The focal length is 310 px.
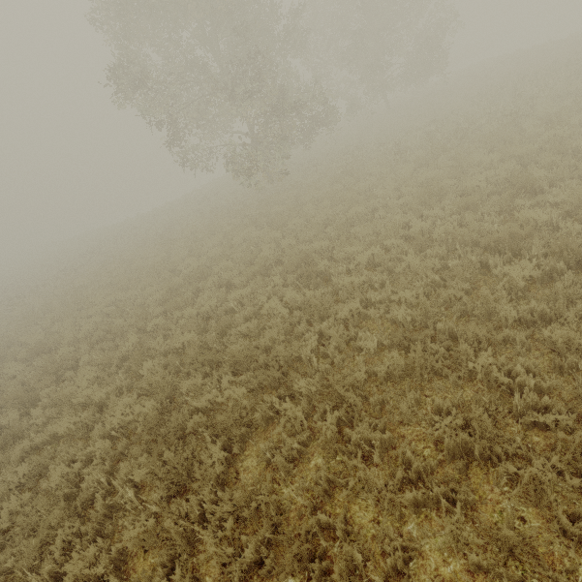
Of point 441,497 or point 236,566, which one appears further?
point 236,566

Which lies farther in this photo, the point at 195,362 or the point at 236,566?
the point at 195,362

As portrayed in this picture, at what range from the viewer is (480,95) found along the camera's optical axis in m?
18.0

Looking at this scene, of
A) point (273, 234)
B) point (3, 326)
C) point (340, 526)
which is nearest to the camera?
point (340, 526)

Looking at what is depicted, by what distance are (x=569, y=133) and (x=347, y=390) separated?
409 inches

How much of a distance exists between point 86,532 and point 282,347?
13.4ft

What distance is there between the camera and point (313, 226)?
437 inches

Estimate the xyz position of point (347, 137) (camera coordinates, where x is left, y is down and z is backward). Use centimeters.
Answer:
(-438, -1208, -2403)

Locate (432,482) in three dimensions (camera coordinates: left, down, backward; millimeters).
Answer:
(-1562, 2118, -3460)

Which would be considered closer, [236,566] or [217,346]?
[236,566]

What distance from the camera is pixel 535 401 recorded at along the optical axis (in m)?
3.73

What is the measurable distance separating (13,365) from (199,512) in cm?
1132

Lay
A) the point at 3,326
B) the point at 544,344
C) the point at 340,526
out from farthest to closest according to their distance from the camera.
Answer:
the point at 3,326, the point at 544,344, the point at 340,526

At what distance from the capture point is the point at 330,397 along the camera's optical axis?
16.4 ft

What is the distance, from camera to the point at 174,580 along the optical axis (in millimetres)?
3607

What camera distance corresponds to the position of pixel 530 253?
19.1 feet

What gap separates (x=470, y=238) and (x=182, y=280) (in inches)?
369

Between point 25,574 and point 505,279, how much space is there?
8.59 meters

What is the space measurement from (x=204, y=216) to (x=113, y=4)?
11459 mm

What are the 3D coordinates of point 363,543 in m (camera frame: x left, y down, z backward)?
(-0.79, 2.75, -3.42)

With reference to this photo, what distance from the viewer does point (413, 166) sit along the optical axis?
12050 millimetres

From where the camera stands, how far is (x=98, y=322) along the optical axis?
38.2 ft
